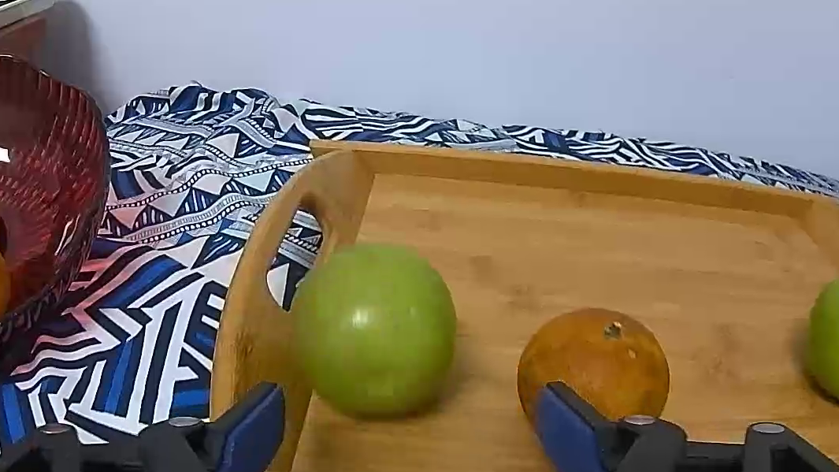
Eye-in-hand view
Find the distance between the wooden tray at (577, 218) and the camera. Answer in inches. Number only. 13
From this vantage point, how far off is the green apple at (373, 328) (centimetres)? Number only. 18
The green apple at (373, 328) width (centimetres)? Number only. 5
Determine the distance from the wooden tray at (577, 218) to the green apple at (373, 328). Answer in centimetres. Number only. 19
